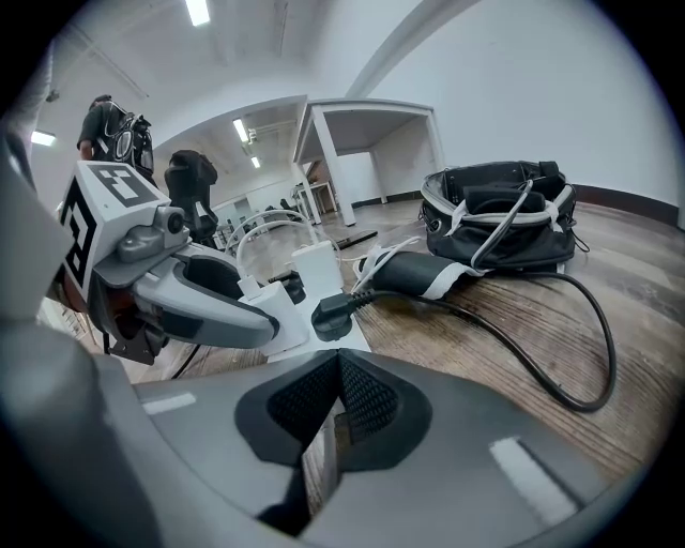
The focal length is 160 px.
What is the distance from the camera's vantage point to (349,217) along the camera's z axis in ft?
3.083

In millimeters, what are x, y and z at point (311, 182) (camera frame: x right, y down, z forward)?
(-787, -2336, 3913)

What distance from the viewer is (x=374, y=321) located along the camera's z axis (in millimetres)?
182

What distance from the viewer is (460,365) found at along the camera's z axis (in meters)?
0.102

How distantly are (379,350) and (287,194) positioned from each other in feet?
21.110

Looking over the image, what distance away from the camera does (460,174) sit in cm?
39.8

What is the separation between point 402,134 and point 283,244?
1.541 metres

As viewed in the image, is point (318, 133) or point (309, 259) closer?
point (309, 259)

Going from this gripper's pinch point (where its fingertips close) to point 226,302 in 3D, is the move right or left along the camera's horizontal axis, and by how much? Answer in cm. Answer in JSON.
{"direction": "left", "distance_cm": 7.1}

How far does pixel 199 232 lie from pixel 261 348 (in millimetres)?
1718

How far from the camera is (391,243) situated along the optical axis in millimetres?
433

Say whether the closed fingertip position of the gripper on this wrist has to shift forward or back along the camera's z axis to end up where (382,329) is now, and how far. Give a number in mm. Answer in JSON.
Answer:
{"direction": "forward", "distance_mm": 61}

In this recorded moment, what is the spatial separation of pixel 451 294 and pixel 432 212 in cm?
17.0

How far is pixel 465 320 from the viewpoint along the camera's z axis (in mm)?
139

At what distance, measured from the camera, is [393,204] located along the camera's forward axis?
147.7 cm

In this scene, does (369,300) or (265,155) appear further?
(265,155)

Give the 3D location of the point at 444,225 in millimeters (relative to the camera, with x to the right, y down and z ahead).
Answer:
(175, -78, 243)

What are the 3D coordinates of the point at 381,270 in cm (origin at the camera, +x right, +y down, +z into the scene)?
(3.7, -0.1, 14.9)

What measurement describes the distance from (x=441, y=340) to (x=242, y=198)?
6.551m

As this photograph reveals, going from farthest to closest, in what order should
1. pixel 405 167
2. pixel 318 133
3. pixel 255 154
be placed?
pixel 255 154
pixel 405 167
pixel 318 133

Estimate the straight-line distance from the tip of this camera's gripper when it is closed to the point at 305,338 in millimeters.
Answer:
40

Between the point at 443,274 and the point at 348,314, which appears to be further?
the point at 348,314

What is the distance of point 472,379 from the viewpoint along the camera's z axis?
0.287ft

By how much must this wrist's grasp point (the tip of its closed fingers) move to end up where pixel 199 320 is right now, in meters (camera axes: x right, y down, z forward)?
(-0.079, -0.023, -0.030)

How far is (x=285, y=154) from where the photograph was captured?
197.86 inches

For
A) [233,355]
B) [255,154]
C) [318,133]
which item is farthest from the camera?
[255,154]

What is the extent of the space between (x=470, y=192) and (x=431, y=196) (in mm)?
81
